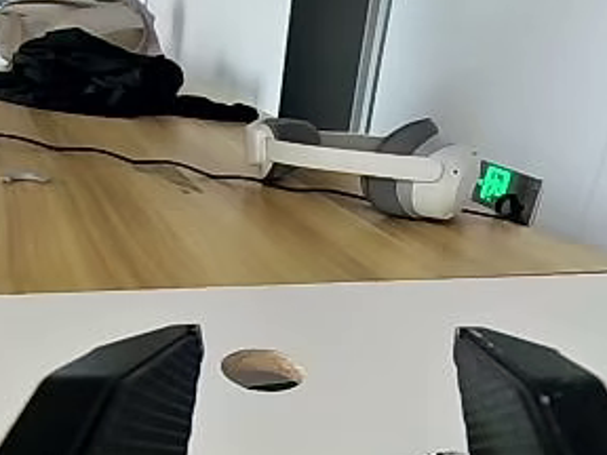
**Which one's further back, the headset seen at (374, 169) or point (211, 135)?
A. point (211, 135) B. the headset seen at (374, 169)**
A

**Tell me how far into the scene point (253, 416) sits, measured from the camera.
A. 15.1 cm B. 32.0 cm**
B

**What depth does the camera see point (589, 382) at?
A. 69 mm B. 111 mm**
A

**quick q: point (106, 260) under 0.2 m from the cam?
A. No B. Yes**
A

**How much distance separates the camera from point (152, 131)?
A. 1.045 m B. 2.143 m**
A

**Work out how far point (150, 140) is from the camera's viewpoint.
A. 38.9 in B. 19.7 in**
A

